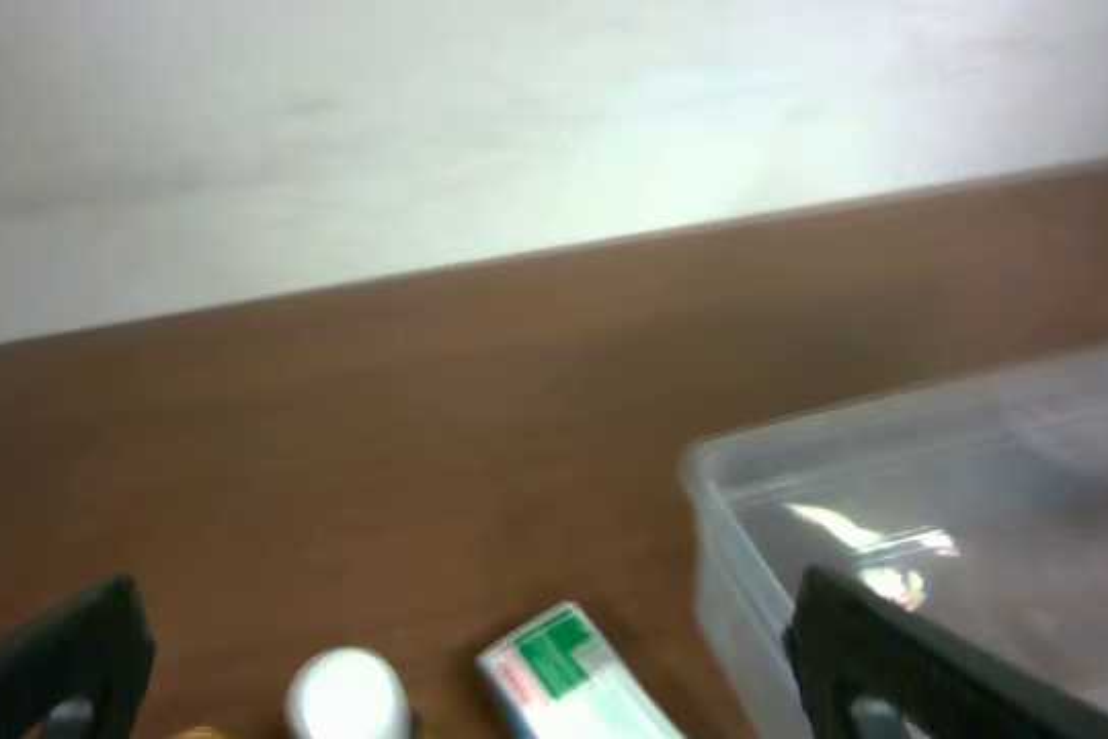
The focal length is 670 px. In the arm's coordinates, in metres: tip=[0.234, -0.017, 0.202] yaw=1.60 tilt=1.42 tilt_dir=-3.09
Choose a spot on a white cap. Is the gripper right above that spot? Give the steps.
White cap: pixel (347, 694)
Spot straight below the gripper: below the picture
Gap right in the picture ≈ -0.051 m
Gap up in the picture ≈ 0.048 m
Picture right, in the arm's axes = (cos(yaw), sin(yaw)) = (cos(1.60), sin(1.60)) = (-0.029, 1.000)
Picture up, in the arm's axes = (-sin(yaw), cos(yaw)) = (-1.000, -0.029)
Move = gap right * picture right + gap up * picture up = -0.051 * (-0.029, 1.000) + 0.048 * (-1.000, -0.029) = (-0.047, -0.052) m
Goal = tip + move = (0.234, -0.017) + (-0.047, -0.052) = (0.187, -0.069) m
Distance to move = sqrt((-0.047)^2 + (-0.052)^2) = 0.070 m
Lined up (within 0.02 m)? 0.070 >= 0.02, so no
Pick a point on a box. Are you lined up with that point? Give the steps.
Box: pixel (561, 662)
Spot straight below the gripper: below the picture
Gap right in the picture ≈ 0.017 m
Gap up in the picture ≈ 0.105 m
Picture right, in the arm's axes = (cos(yaw), sin(yaw)) = (cos(1.60), sin(1.60)) = (-0.029, 1.000)
Picture up, in the arm's axes = (-sin(yaw), cos(yaw)) = (-1.000, -0.029)
Move = gap right * picture right + gap up * picture up = 0.017 * (-0.029, 1.000) + 0.105 * (-1.000, -0.029) = (-0.105, 0.014) m
Goal = tip + move = (0.234, -0.017) + (-0.105, 0.014) = (0.129, -0.003) m
Distance to move = sqrt((-0.105)^2 + 0.014^2) = 0.106 m
Lined up (within 0.02 m)? 0.106 >= 0.02, so no
